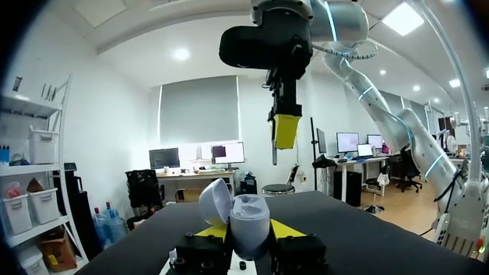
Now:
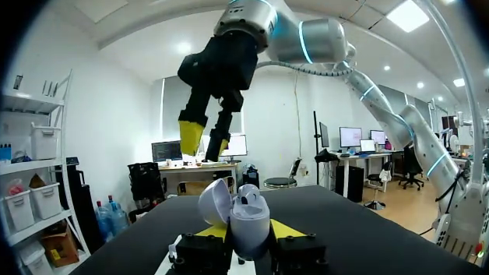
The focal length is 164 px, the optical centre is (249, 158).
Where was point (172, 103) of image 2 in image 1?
[170, 110]
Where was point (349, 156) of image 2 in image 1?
[346, 162]
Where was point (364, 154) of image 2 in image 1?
[361, 159]
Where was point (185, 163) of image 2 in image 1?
[183, 171]
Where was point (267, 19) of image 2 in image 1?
moved
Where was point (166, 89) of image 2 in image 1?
[163, 96]
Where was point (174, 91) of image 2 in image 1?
[172, 98]
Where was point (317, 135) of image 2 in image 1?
[314, 142]
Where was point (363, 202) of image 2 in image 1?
[361, 206]
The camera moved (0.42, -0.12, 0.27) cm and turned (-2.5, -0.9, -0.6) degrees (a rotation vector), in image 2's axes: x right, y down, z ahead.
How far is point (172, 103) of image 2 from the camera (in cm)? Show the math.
Same point in image 1: (170, 110)
Lens distortion: too large to triangulate
Depth by eye ~ 275.3 cm
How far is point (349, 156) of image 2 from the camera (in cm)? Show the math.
Same point in image 1: (346, 162)
Lens distortion: too large to triangulate
Depth by eye ~ 205.9 cm
